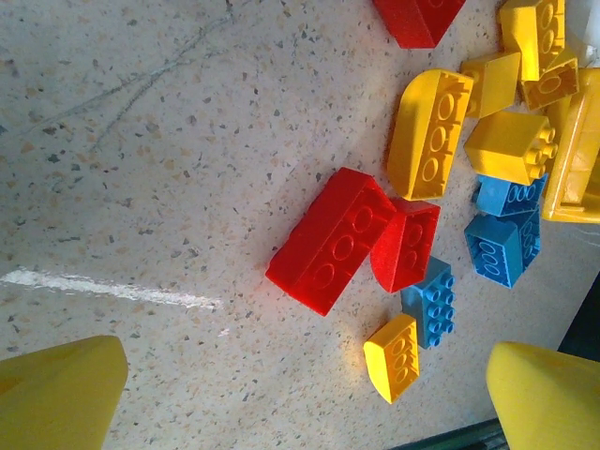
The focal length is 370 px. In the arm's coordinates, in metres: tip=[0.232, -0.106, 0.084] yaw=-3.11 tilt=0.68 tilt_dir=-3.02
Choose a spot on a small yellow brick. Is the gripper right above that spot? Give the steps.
Small yellow brick: pixel (393, 357)
Where the gripper would land: (189, 250)
Gap right in the picture ≈ 0.115 m
Gap up in the picture ≈ -0.107 m
Picture right, in the arm's axes = (cos(yaw), sin(yaw)) = (cos(-3.11), sin(-3.11)) = (-1.000, -0.032)
Picture up, in the arm's axes = (-sin(yaw), cos(yaw)) = (0.032, -1.000)
Move = gap right × picture right + gap up × picture up = 0.115 × (-1.000, -0.032) + (-0.107) × (0.032, -1.000) = (-0.118, 0.103) m
New position = tip + move = (0.232, -0.106) + (-0.118, 0.103) = (0.114, -0.003) m
Length of the move = √((-0.118)² + 0.103²) = 0.157 m
Lined up (within 0.02 m)? 0.157 ≥ 0.02, so no
